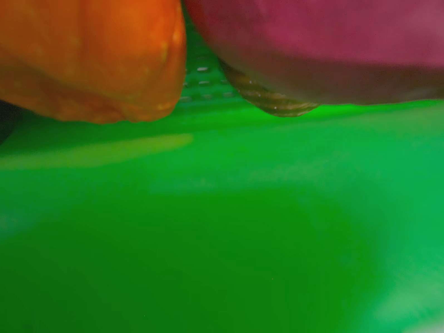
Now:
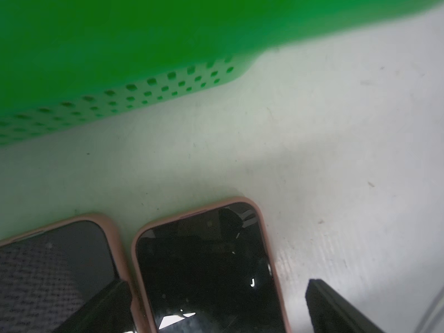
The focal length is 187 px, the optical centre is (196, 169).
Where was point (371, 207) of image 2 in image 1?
out of view
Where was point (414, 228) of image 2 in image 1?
out of view
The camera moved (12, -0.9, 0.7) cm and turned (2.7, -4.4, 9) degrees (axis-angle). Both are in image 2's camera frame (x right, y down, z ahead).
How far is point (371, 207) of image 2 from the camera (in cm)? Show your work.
Match in image 1: out of view, so can't triangulate
Estimated depth: about 12.3 cm
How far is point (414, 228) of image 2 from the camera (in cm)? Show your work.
Match in image 1: out of view, so can't triangulate
Estimated depth: about 12.6 cm
